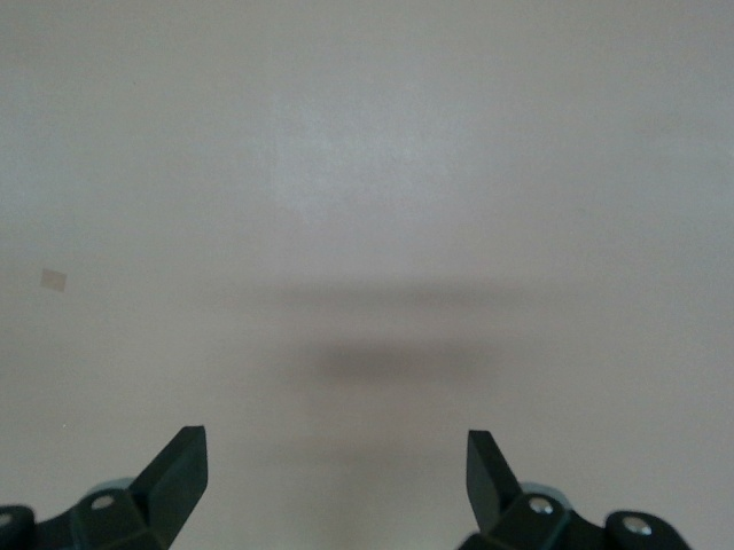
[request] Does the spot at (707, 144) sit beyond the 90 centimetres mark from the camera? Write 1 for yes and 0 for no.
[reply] 0
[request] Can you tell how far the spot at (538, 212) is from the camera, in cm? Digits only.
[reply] 53.0
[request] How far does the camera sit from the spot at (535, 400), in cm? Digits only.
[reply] 56.1
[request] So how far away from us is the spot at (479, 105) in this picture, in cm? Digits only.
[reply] 51.4
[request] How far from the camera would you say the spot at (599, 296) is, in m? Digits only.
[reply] 0.543
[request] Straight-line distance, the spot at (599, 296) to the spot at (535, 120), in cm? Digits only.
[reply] 22.6
